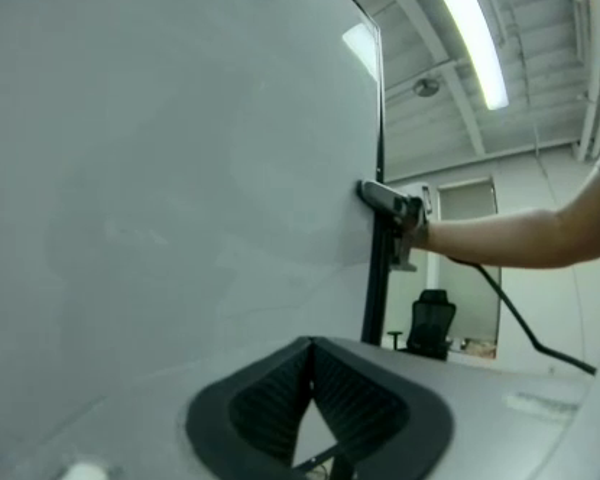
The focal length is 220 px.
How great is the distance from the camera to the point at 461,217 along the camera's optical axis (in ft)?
7.254

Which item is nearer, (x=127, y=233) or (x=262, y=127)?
(x=127, y=233)

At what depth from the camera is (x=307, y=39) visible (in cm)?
20.1

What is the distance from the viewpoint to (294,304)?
0.577ft

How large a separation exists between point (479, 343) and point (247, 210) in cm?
270.2

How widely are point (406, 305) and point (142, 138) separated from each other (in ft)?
9.304

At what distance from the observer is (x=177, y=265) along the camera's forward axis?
114mm

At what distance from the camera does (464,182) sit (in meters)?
2.174

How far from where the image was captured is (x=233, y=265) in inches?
5.52

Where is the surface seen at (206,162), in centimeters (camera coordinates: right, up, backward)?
(-6.0, 4.9, -12.8)

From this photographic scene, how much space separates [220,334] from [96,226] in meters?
0.096

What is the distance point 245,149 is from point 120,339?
14.3 cm

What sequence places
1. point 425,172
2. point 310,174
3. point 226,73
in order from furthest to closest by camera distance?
point 425,172 > point 310,174 > point 226,73

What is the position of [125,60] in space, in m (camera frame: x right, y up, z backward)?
(-0.107, 0.109, -0.086)

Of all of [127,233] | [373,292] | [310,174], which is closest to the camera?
[127,233]

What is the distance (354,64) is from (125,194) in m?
0.352

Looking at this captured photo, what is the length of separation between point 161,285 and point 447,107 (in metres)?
2.406

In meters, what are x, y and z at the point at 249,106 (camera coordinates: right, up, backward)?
(-0.039, 0.104, -0.151)

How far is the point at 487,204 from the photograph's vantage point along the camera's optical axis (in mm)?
2005

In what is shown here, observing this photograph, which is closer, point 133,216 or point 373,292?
point 133,216

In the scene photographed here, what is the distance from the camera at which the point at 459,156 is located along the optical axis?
2082 mm

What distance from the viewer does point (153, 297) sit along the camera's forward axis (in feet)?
0.344

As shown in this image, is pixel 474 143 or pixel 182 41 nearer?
pixel 182 41
